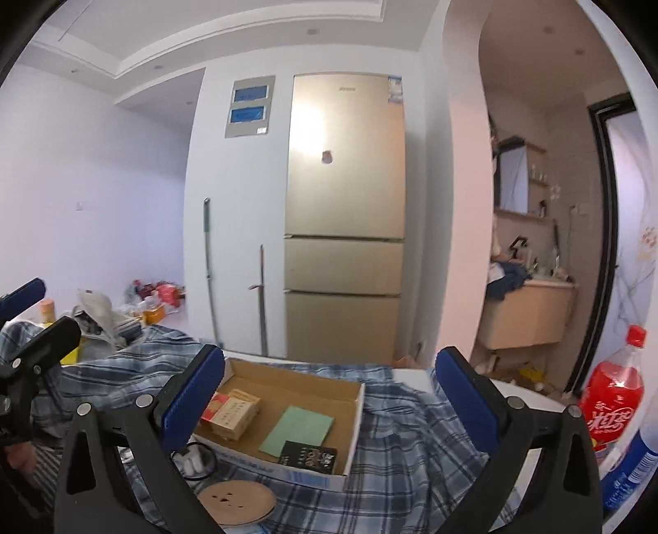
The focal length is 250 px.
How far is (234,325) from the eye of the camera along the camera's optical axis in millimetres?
1776

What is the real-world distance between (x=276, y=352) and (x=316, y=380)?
1495 millimetres

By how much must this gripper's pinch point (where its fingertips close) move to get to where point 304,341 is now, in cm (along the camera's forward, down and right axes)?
(105.6, 28.9, -11.4)

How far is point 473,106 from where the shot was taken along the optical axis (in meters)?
0.968

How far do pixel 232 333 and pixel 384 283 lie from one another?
1258mm

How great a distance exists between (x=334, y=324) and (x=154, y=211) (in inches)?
116.85

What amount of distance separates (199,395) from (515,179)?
86.25 inches

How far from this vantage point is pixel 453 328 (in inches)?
47.16

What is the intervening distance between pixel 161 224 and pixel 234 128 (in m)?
2.115

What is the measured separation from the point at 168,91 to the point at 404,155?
2514 millimetres

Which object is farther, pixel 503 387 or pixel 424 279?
pixel 424 279

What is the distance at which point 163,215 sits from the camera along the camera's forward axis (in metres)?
2.871

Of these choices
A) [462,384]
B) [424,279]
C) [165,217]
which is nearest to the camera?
[462,384]

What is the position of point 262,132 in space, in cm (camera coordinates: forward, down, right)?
(150.5, -97.7, -45.4)

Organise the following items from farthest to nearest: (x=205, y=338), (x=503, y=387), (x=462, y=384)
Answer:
(x=205, y=338)
(x=503, y=387)
(x=462, y=384)

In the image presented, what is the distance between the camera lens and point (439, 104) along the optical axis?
1.123 m

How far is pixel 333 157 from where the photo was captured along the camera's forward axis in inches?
40.36

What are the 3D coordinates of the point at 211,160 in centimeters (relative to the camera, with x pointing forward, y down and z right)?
(156.3, -82.3, -84.4)

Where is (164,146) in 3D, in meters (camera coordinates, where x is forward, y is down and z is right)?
(2.609, -1.749, -2.240)

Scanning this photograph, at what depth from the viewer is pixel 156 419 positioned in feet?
0.181

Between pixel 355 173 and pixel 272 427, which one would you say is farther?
pixel 355 173

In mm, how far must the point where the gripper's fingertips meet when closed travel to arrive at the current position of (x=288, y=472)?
195

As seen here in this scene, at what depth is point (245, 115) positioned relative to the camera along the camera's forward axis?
4.868 ft

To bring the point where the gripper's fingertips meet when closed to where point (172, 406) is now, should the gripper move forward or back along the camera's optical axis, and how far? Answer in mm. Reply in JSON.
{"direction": "back", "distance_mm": 67}

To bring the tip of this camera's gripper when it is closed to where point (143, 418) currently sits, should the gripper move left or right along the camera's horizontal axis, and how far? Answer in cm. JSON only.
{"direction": "left", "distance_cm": 5.7}

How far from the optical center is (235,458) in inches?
8.61

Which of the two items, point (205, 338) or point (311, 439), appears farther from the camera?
point (205, 338)
